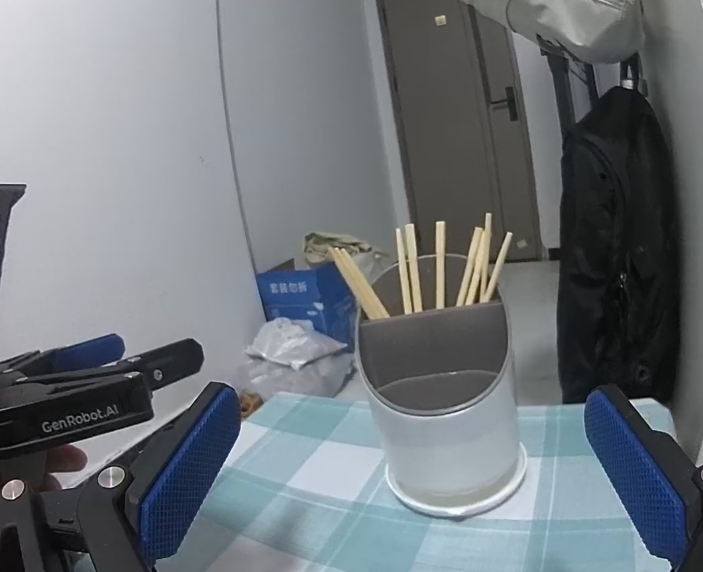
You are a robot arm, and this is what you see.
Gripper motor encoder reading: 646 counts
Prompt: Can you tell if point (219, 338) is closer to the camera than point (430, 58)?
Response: yep

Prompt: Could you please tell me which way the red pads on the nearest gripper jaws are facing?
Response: The pads are actually blue, facing inward.

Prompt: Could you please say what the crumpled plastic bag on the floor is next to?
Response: The plastic bag is next to a blue box with white writing on it.

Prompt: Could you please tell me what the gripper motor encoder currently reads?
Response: The gripper motor encoder reads 646 counts.

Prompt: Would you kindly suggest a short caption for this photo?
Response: Chopsticks in a holder between gripper jaws

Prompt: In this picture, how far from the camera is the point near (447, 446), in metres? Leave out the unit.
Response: 0.25

